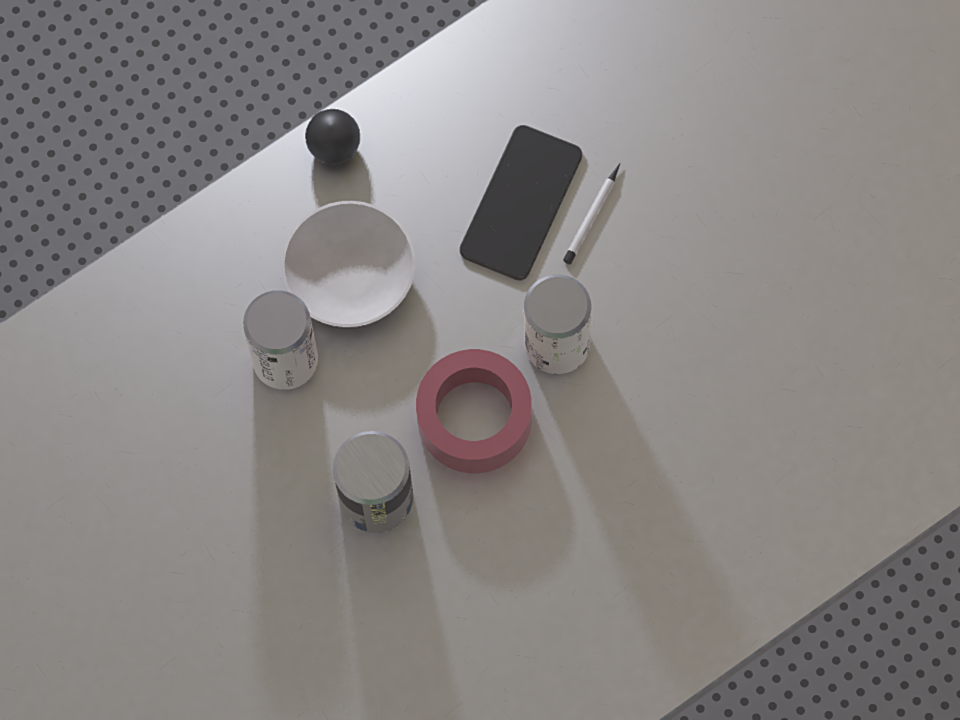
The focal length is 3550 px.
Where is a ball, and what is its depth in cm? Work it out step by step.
Pixel: (332, 136)
Edge pixels: (313, 116), (352, 155)
Size in the image = √((352 - 313)² + (155 - 116)²) = 55 px
True size ≈ 5.6 cm
Distance from the camera = focal length × true size / size in the image = 3550 × 5.6 / 55 = 361.5 cm
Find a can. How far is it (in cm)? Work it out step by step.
Pixel: (557, 324)
Edge pixels: (524, 324), (590, 324)
Size in the image = 590 - 524 = 66 px
True size ≈ 6.4 cm
Distance from the camera = focal length × true size / size in the image = 3550 × 6.4 / 66 = 344.2 cm
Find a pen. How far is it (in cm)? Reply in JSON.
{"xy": [590, 217], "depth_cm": 360.3}
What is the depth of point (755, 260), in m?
3.60
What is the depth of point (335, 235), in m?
3.60
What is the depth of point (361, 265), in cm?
359.8
